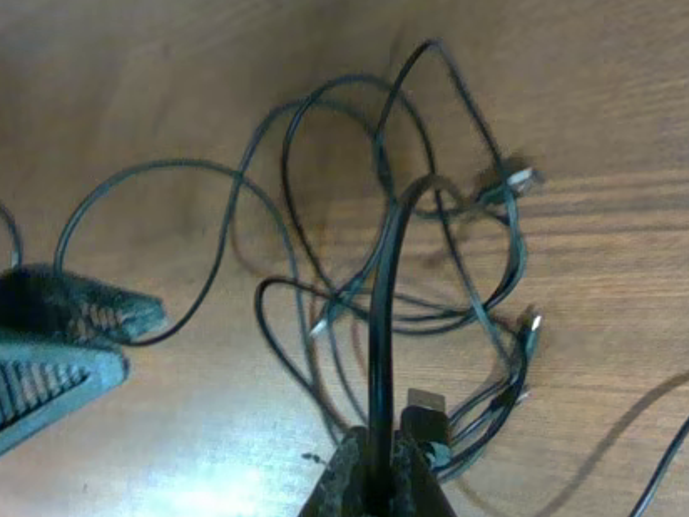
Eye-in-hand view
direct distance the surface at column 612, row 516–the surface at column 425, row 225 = 17.4 cm
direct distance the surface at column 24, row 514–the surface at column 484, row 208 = 57.1 cm
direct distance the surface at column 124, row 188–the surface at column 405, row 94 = 26.9 cm
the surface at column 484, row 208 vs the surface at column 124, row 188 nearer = the surface at column 484, row 208
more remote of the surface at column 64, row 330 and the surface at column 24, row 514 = the surface at column 24, row 514
